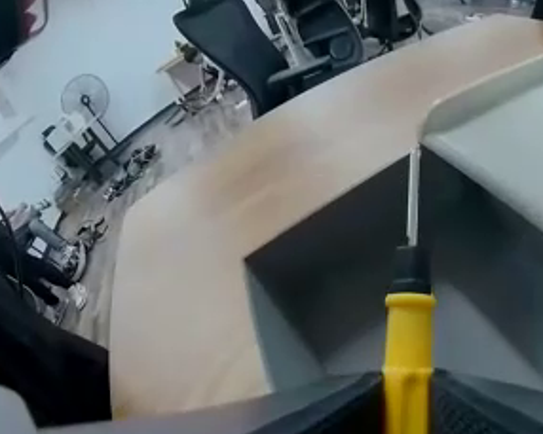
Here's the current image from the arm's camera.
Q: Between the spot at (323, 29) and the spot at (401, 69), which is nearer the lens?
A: The spot at (401, 69)
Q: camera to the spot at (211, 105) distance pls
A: 4.077m
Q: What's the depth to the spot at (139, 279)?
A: 0.337m
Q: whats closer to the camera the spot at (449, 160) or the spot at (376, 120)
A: The spot at (449, 160)
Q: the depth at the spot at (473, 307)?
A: 0.118m
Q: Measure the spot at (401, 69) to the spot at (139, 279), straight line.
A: 0.448m
